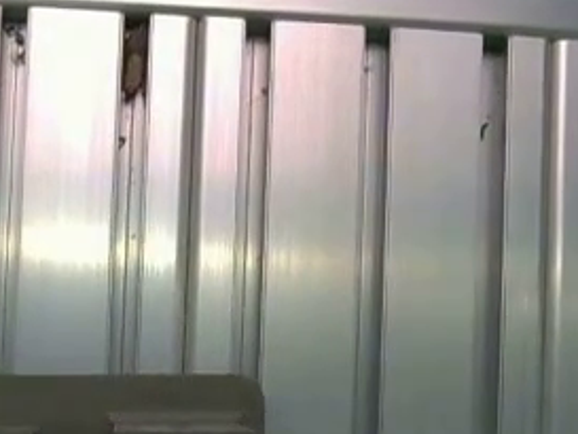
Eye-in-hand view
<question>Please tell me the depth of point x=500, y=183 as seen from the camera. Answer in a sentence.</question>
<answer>Along the camera's viewing axis, point x=500, y=183 is 301 millimetres out.</answer>
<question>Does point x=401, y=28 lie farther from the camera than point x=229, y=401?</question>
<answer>Yes.</answer>
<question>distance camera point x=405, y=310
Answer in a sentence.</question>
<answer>The picture puts point x=405, y=310 at a depth of 286 millimetres.</answer>
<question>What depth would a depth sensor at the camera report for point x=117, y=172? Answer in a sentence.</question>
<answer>The camera sees point x=117, y=172 at a depth of 277 millimetres.</answer>
